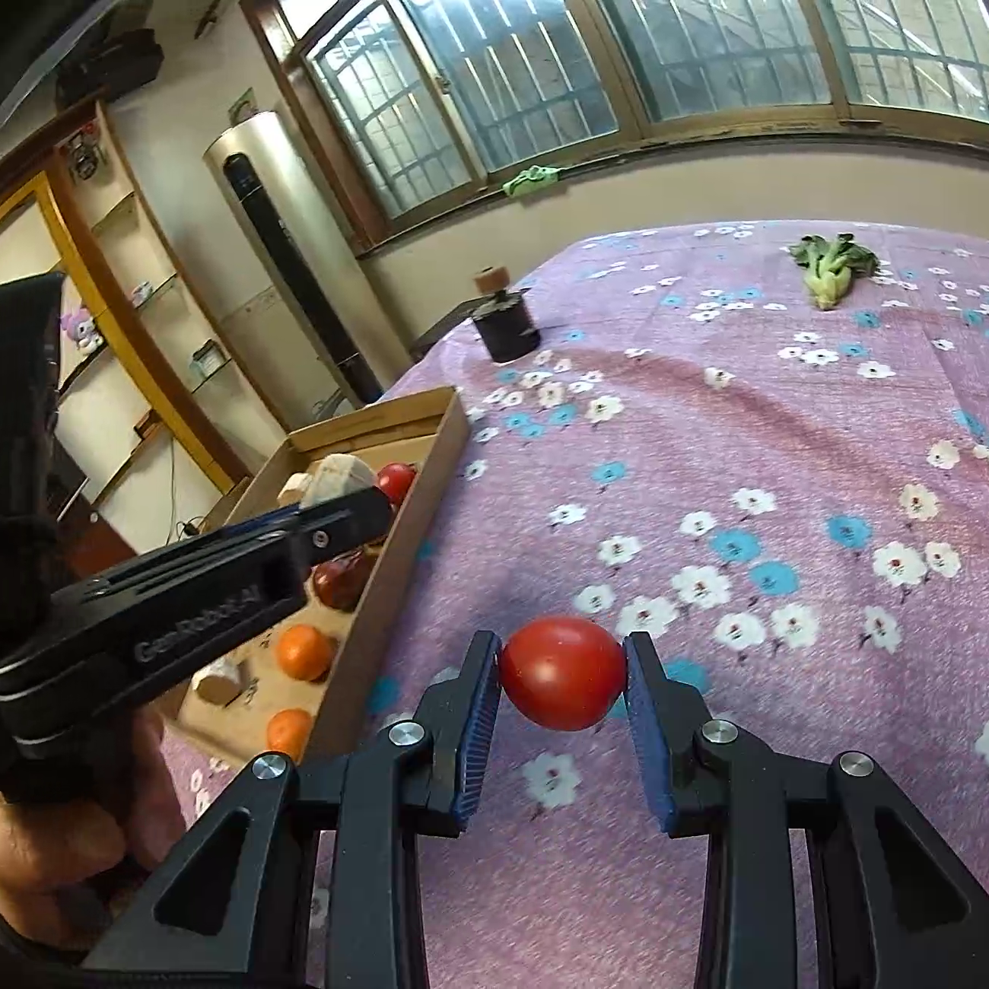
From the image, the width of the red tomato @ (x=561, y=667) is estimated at 3.0 cm.
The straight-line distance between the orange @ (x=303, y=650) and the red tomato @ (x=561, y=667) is 18.8 cm.
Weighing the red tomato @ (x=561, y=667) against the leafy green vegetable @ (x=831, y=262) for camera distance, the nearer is the red tomato.
